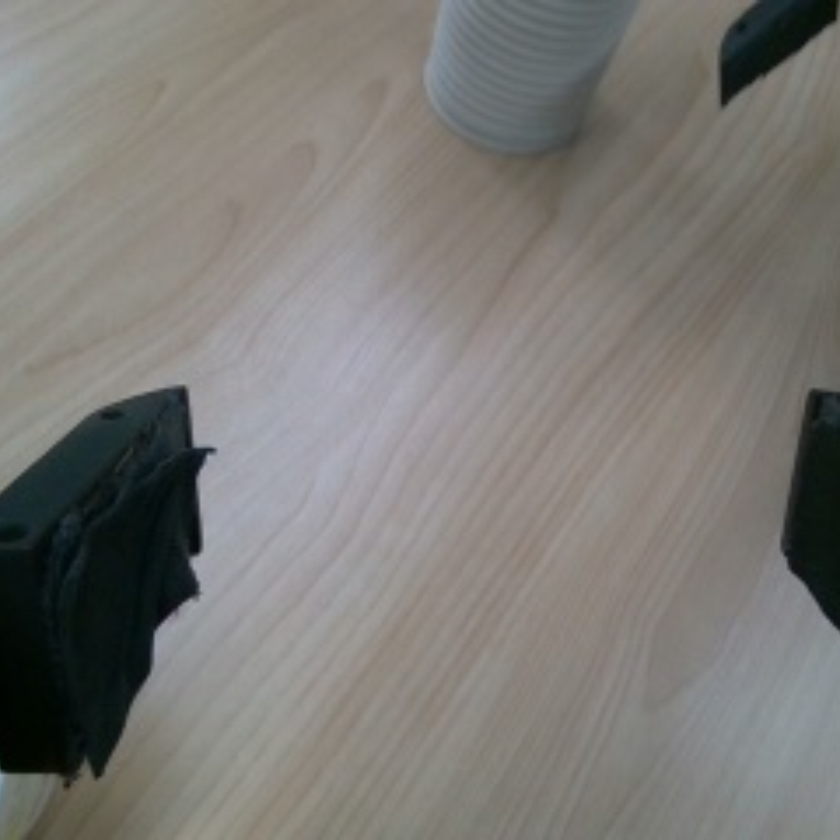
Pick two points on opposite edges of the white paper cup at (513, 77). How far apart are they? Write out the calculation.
Actual size: about 7.2 cm
Endpoints: (425, 77), (600, 77)
Size in pixels = 600 - 425 = 175 px
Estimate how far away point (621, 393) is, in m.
0.28
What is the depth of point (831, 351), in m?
0.31
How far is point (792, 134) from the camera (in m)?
0.36
